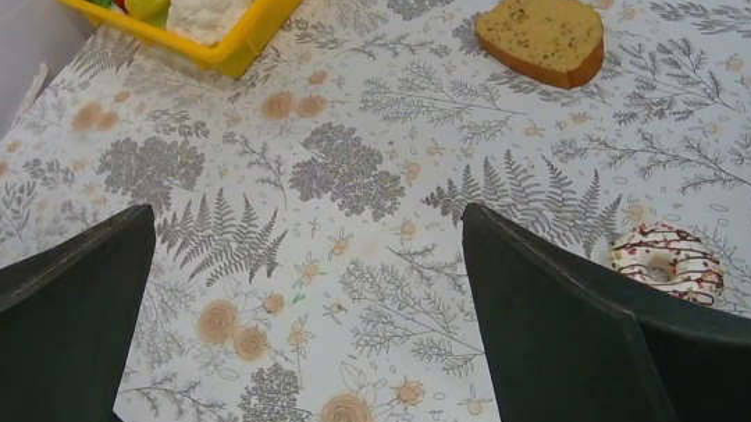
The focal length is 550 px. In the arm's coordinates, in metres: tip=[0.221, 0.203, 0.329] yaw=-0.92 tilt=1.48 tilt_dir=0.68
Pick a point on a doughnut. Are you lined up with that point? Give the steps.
Doughnut: at (665, 247)
Spot straight below the gripper: (464, 408)
Error right in the picture ≈ 0.154 m
Error up in the picture ≈ 0.087 m
Picture right, in the arm's axes = (cos(yaw), sin(yaw)) = (cos(-0.92), sin(-0.92)) = (0.606, -0.796)
Picture up, in the arm's axes = (-sin(yaw), cos(yaw)) = (0.796, 0.606)
Move = error right * picture right + error up * picture up = 0.154 * (0.606, -0.796) + 0.087 * (0.796, 0.606) = (0.163, -0.070) m
Target = tip + move = (0.221, 0.203) + (0.163, -0.070) = (0.384, 0.133) m
Length of the move = sqrt(0.163^2 + (-0.070)^2) = 0.177 m
Lined up (within 0.02 m)? 0.177 >= 0.02, so no
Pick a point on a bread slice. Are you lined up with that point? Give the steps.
Bread slice: at (544, 36)
Spot straight below the gripper: (464, 408)
Error right in the picture ≈ 0.123 m
Error up in the picture ≈ 0.302 m
Picture right, in the arm's axes = (cos(yaw), sin(yaw)) = (cos(-0.92), sin(-0.92)) = (0.606, -0.796)
Picture up, in the arm's axes = (-sin(yaw), cos(yaw)) = (0.796, 0.606)
Move = error right * picture right + error up * picture up = 0.123 * (0.606, -0.796) + 0.302 * (0.796, 0.606) = (0.315, 0.085) m
Target = tip + move = (0.221, 0.203) + (0.315, 0.085) = (0.536, 0.288) m
Length of the move = sqrt(0.315^2 + 0.085^2) = 0.326 m
Lined up (within 0.02 m)? 0.326 >= 0.02, so no
